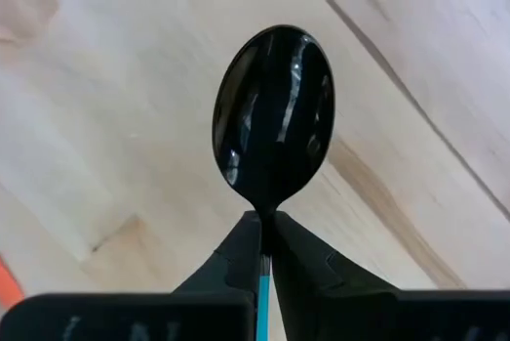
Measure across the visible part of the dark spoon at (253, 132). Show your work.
True span ≈ 3.4 cm
Edges: (214, 120), (325, 154)
Span in pixels = √((325 − 214)² + (154 − 120)²) = 116 px
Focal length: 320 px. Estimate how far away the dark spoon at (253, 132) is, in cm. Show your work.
Depth = focal length × true span / span in pixels = 320 × 3.4 / 116 = 9.4 cm
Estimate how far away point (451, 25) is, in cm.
13.3
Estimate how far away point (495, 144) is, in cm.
14.0
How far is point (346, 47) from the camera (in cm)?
13.8
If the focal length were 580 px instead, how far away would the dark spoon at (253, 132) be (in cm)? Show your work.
Depth = focal length × true span / span in pixels = 580 × 3.4 / 116 = 17.0 cm
